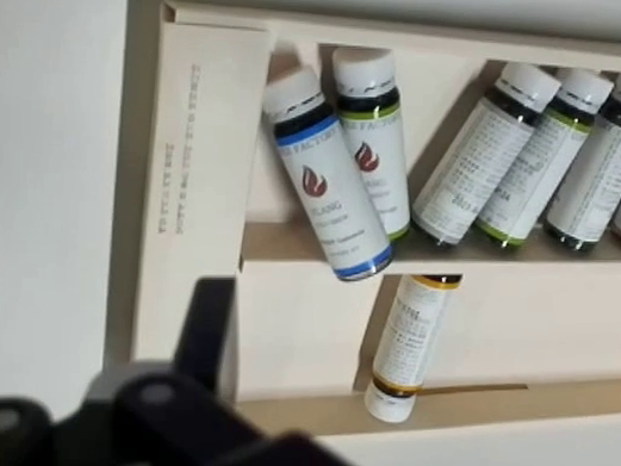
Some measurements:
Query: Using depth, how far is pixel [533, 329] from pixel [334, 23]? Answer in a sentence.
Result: I get 0.197 metres.
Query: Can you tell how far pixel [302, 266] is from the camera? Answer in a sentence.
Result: That's 0.342 metres.
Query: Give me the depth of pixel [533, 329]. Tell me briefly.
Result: About 0.419 metres.
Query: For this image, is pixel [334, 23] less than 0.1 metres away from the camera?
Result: No
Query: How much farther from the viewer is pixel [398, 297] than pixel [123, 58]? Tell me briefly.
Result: Roughly 0.072 metres.
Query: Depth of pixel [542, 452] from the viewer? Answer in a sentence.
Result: The depth is 0.471 metres.
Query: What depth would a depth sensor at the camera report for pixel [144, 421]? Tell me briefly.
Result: About 0.110 metres.
